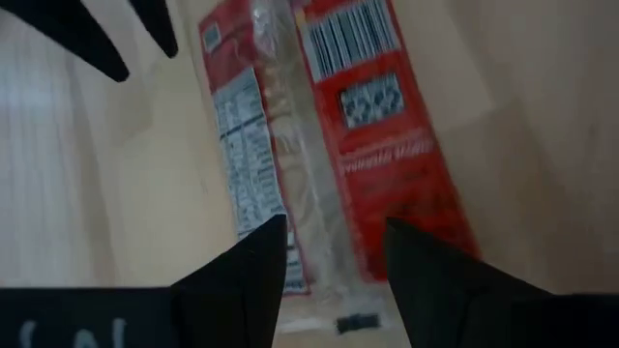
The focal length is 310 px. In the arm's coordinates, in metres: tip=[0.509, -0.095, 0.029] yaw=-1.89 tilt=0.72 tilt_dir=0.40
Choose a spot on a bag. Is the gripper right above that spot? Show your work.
Bag: at (328, 165)
Spot straight below the gripper: (363, 231)
Error right in the picture ≈ -0.015 m
Error up in the picture ≈ 0.029 m
Picture right, in the arm's axes = (cos(yaw), sin(yaw)) = (cos(-1.89), sin(-1.89)) = (-0.314, -0.949)
Picture up, in the arm's axes = (-sin(yaw), cos(yaw)) = (0.949, -0.314)
Move = error right × picture right + error up × picture up = -0.015 × (-0.314, -0.949) + 0.029 × (0.949, -0.314) = (0.032, 0.005) m
New position = tip + move = (0.509, -0.095) + (0.032, 0.005) = (0.541, -0.090) m
Distance to move = √(0.032² + 0.005²) = 0.032 m
Lined up (within 0.02 m)? 0.032 ≥ 0.02, so no
